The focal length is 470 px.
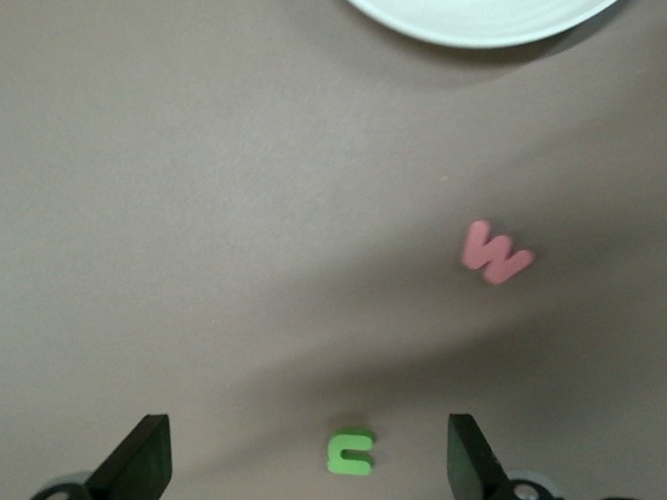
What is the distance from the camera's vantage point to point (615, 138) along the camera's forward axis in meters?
0.24

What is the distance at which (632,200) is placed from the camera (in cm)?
24.2

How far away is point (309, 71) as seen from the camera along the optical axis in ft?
0.81

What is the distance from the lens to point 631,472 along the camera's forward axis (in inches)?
10.03

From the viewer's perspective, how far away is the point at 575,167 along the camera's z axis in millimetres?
243

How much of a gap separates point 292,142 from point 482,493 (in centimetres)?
18.9

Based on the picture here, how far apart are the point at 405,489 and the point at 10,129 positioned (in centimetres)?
29.8

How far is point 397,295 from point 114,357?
16.4 cm

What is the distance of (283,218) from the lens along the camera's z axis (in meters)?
0.26

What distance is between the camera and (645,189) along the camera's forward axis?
0.792 feet

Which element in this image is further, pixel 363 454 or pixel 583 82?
pixel 363 454

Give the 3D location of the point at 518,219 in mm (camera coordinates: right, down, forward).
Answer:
(98, -16, 247)

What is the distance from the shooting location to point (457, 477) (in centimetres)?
13.6

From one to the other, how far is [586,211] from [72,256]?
282 mm

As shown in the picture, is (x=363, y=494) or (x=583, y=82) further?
(x=363, y=494)

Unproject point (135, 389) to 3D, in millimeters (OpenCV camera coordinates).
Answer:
(-113, 80, 270)

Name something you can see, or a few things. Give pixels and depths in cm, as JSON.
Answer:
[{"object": "green arch letter", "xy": [351, 450], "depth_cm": 26.4}]
